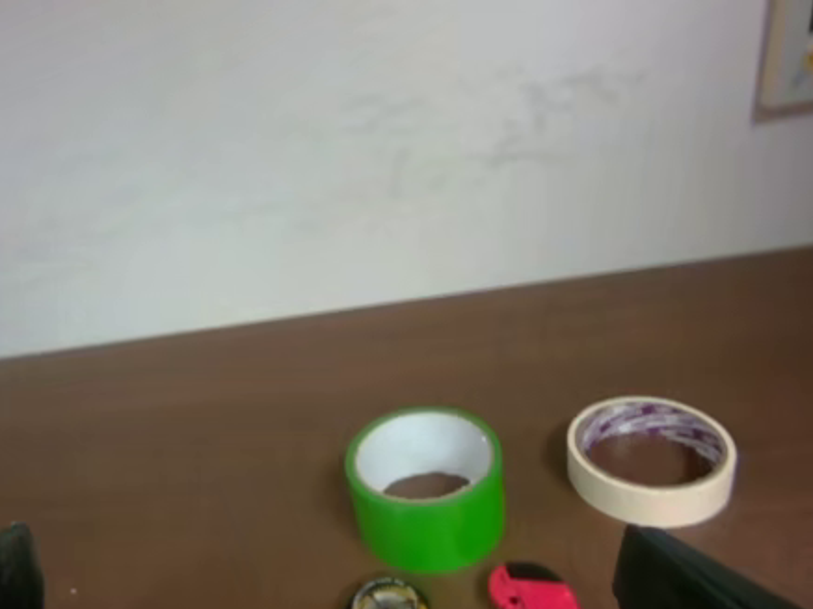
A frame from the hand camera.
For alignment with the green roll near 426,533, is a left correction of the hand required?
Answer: no
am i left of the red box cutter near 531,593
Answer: yes
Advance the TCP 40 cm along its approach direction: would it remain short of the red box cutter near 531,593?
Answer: no
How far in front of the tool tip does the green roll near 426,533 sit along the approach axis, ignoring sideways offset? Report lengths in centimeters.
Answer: 17.6 cm
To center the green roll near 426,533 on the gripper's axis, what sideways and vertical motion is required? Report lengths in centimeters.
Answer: right by 4.9 cm, then down by 15.8 cm
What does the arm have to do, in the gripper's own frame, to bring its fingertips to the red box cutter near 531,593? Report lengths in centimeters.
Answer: right by 9.6 cm, then down by 16.7 cm, then forward by 14.4 cm
